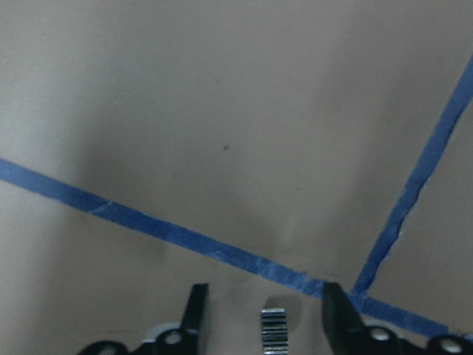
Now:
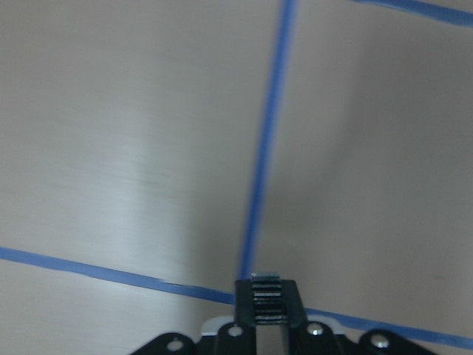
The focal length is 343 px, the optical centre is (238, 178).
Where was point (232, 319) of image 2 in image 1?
on the gripper
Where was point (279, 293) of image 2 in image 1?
on the gripper
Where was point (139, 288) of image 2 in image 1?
out of view
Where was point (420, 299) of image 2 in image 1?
[204, 183]
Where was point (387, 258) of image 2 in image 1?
[156, 103]
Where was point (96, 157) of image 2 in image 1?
out of view
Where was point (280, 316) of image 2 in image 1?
on the gripper
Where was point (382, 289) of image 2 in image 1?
[143, 156]
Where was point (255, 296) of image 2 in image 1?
on the gripper
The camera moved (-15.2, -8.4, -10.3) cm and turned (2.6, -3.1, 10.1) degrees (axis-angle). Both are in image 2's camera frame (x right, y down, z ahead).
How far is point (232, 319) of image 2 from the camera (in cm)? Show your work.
Match in image 1: it moves with the camera, so can't triangulate
Depth ≈ 12.3 cm
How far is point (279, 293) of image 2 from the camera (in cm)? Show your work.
Match in image 1: it moves with the camera, so can't triangulate
Depth ≈ 14.3 cm
